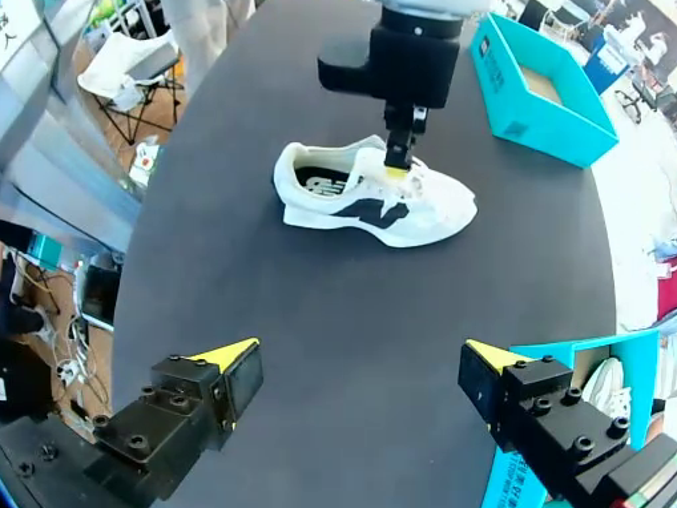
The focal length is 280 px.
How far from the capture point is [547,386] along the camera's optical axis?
57 mm

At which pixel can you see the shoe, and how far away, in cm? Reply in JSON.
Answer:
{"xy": [370, 193], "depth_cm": 32.7}

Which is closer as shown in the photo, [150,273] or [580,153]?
[150,273]

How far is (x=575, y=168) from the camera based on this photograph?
467 millimetres

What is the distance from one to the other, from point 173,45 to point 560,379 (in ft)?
6.196

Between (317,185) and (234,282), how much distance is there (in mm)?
181

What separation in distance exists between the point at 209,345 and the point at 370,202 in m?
0.298

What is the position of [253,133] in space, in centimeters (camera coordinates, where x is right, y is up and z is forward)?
(-15.6, 21.3, 45.3)

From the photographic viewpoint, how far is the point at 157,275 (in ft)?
1.248

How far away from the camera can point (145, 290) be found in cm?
37.3

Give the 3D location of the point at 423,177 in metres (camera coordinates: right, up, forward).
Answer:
(0.112, 0.101, 0.348)

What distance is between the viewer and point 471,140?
465 millimetres

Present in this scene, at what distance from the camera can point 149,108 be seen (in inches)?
54.84

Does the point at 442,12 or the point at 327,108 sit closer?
the point at 442,12

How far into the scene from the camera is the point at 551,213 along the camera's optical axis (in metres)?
0.430

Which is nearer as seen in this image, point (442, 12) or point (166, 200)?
point (442, 12)

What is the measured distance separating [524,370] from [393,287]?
32.2 cm

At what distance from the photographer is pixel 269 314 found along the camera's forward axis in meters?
0.373
